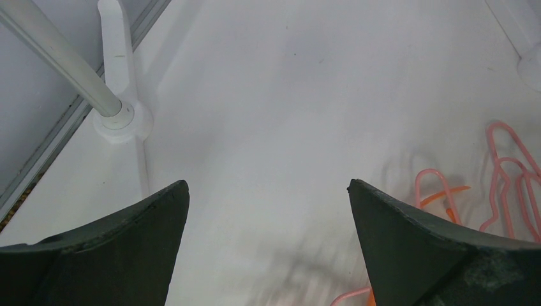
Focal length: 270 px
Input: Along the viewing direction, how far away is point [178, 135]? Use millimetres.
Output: about 326 mm
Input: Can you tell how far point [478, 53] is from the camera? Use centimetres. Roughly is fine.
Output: about 36 cm
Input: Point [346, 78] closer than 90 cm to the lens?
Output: yes
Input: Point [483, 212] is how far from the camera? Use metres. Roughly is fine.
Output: about 0.29 m
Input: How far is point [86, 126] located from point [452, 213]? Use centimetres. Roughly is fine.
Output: about 43 cm
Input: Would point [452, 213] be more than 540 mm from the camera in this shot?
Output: no
